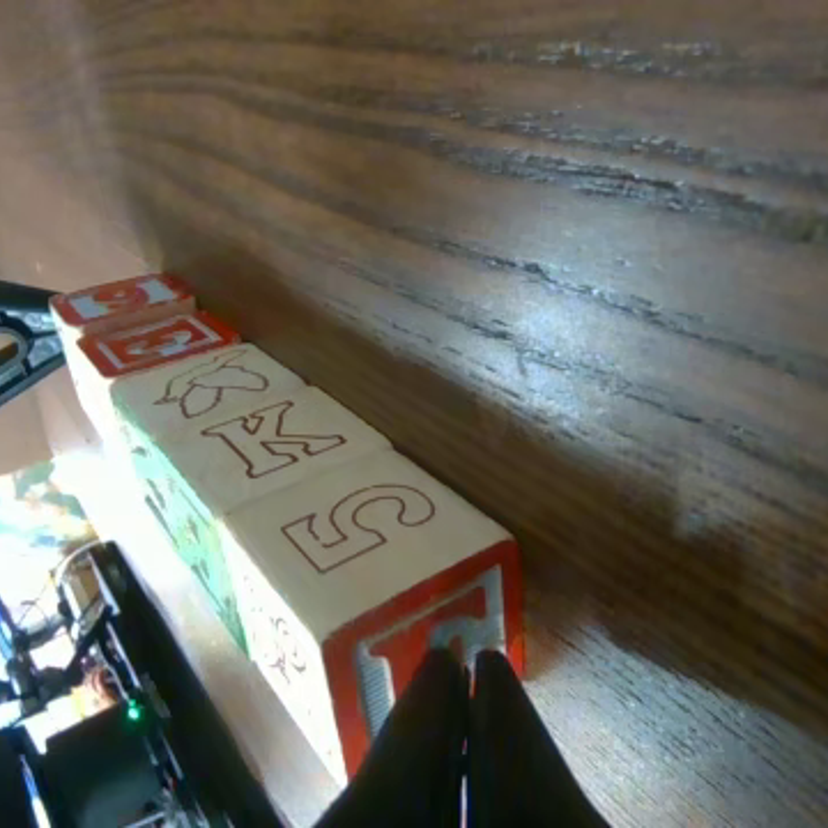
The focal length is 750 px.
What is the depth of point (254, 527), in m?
0.102
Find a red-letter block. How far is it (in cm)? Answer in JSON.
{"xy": [371, 562], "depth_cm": 9.4}
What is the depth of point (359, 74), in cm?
9.5
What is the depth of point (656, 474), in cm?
7.4
